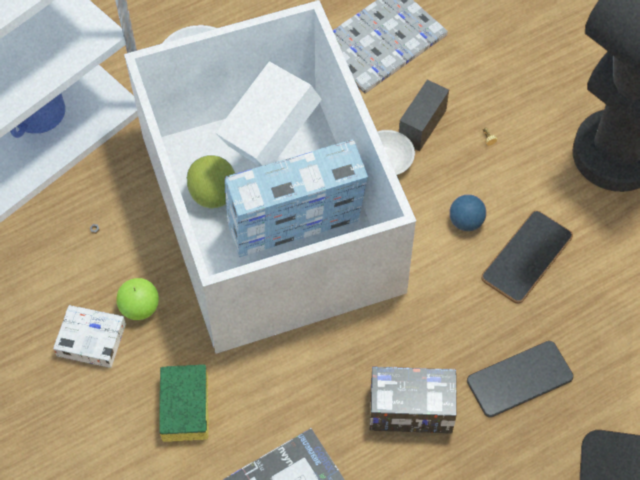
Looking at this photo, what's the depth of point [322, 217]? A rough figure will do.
194 cm
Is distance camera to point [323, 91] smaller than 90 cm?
No
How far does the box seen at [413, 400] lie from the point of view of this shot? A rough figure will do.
180 cm
